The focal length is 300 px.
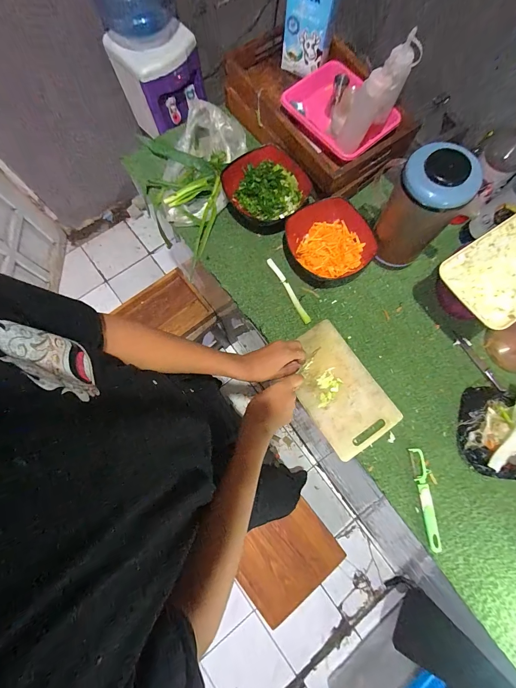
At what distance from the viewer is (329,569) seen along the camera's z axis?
1175 millimetres

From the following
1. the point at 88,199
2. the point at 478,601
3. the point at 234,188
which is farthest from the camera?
the point at 88,199

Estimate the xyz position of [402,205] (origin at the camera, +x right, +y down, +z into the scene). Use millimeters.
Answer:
(276, -264, 567)

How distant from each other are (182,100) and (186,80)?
0.241 feet

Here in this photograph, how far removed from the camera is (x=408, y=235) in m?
0.59

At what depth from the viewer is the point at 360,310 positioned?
651 millimetres

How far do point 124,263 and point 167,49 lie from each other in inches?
42.08

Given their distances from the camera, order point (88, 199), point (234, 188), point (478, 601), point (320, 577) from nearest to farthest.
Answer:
1. point (478, 601)
2. point (234, 188)
3. point (320, 577)
4. point (88, 199)

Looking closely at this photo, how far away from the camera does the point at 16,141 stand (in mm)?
1428

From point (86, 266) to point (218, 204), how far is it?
1.47 metres

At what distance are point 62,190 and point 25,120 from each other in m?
0.36

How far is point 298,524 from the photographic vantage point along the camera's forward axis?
1253 millimetres

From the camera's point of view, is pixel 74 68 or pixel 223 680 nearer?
pixel 74 68

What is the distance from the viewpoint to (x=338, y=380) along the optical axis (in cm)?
59.3

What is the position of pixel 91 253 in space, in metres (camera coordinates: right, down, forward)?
(-1.049, -0.570, 1.873)

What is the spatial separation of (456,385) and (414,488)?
0.722 feet

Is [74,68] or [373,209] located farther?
[74,68]

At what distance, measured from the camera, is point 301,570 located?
119.0cm

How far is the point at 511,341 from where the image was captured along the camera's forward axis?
58.7 cm

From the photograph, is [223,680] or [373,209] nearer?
[373,209]

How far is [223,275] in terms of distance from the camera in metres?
0.66

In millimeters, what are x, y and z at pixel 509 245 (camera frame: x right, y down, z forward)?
(426, -166, 504)

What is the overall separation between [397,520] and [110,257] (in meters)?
2.15
